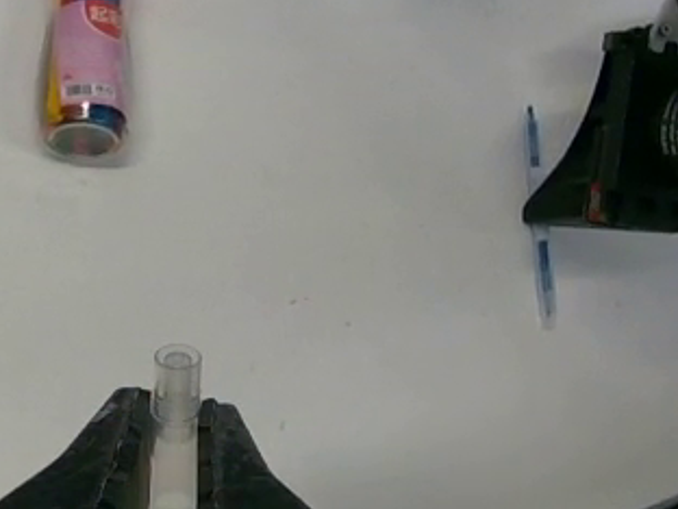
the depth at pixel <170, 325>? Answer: Approx. 425 mm
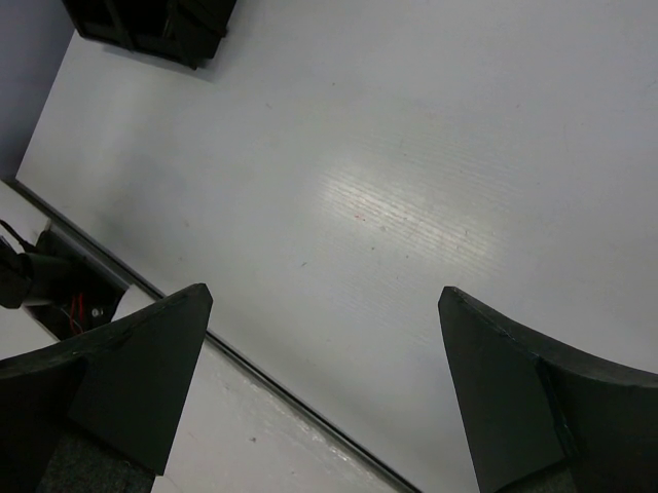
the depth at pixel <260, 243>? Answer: Approx. 406 mm
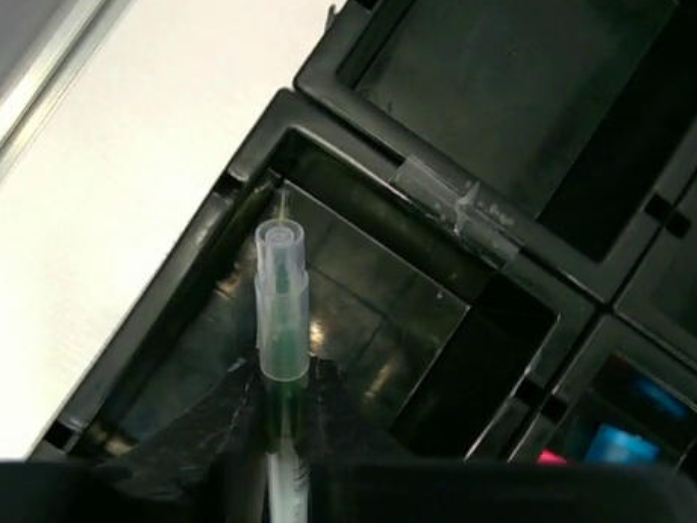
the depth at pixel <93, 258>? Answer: Approx. 247 mm
